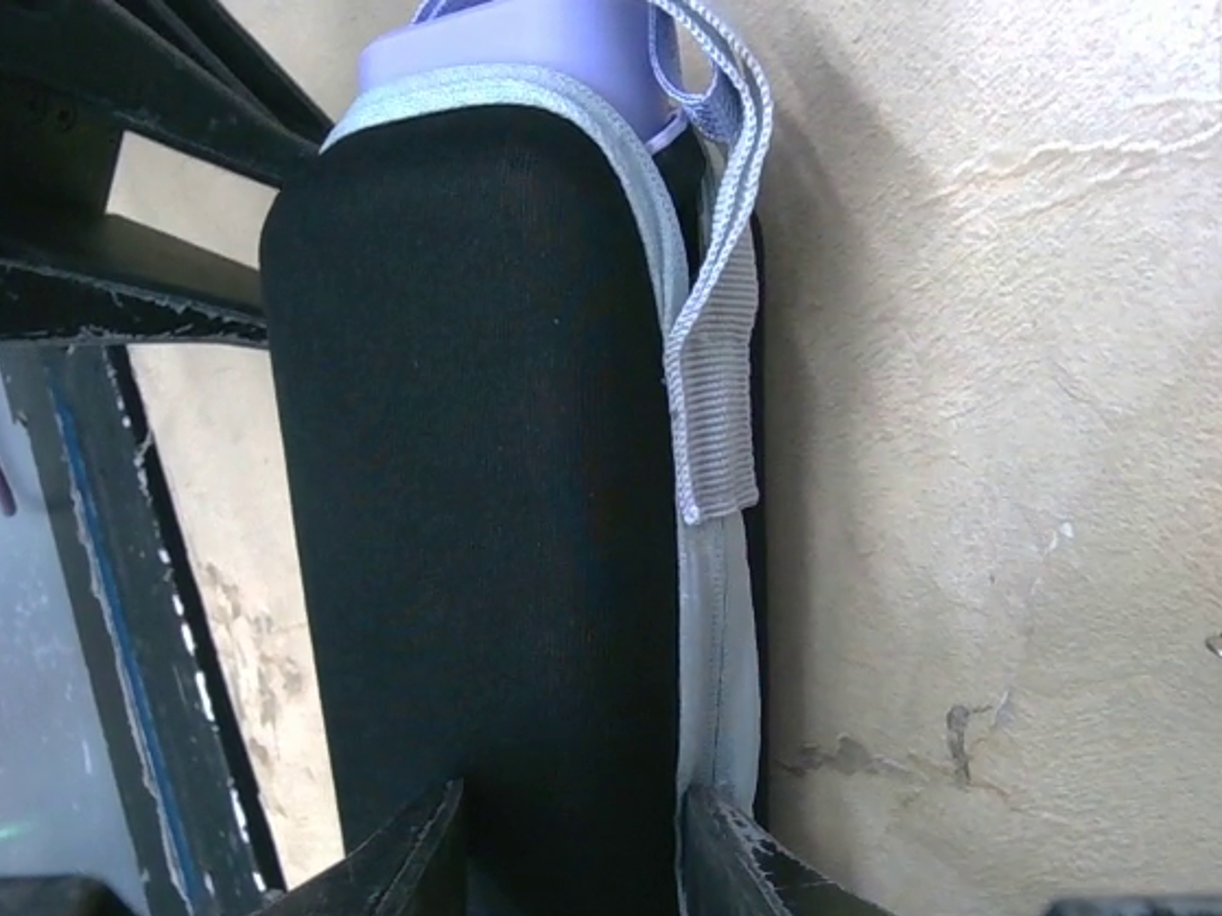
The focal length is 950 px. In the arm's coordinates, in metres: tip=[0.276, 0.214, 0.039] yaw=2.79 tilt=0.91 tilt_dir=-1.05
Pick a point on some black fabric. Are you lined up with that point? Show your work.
Black fabric: at (486, 438)
Going straight down, the gripper lands at: (583, 771)
Offset right in the picture ≈ -0.005 m
Offset up in the picture ≈ 0.052 m
Picture right, in the arm's axes = (cos(yaw), sin(yaw)) = (cos(2.79), sin(2.79)) = (-0.939, 0.344)
Picture up, in the arm's axes = (-sin(yaw), cos(yaw)) = (-0.344, -0.939)
Move = offset right × picture right + offset up × picture up = -0.005 × (-0.939, 0.344) + 0.052 × (-0.344, -0.939) = (-0.013, -0.051) m
New position = tip + move = (0.276, 0.214) + (-0.013, -0.051) = (0.263, 0.163) m
Distance to move = √((-0.013)² + (-0.051)²) = 0.053 m
Lined up (within 0.02 m)? 0.053 ≥ 0.02, so no
